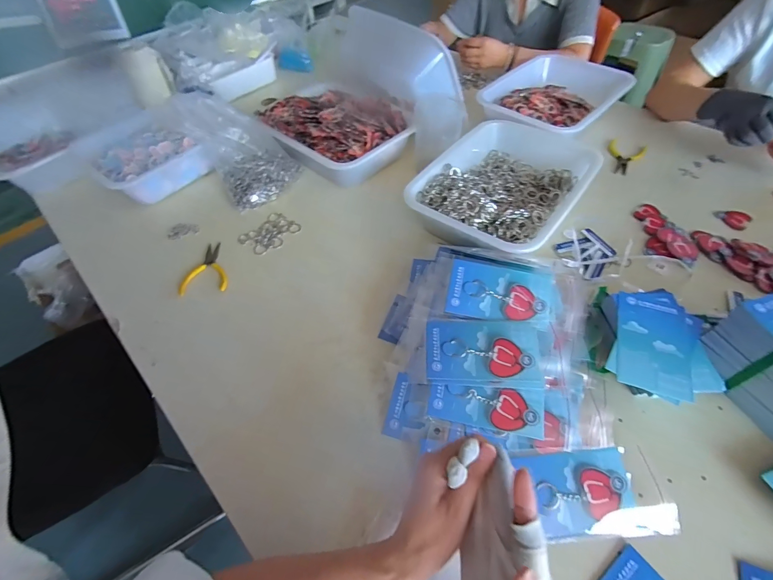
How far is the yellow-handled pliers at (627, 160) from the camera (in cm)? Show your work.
Edge pixels: (607, 146), (644, 155)
Actual size parallel to the image plane ~ 8.1 cm
Size in the image = sqrt((644 - 607)**2 + (155 - 146)**2) = 38 px
Focal length ~ 360 px
Depth = focal length * actual size / size in the image = 360 * 8.1 / 38 = 76.7 cm
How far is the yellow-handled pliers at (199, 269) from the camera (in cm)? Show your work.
Edge pixels: (219, 242), (220, 291)
Actual size parallel to the image plane ~ 8.5 cm
Size in the image = sqrt((220 - 219)**2 + (291 - 242)**2) = 49 px
Depth = focal length * actual size / size in the image = 360 * 8.5 / 49 = 62.4 cm
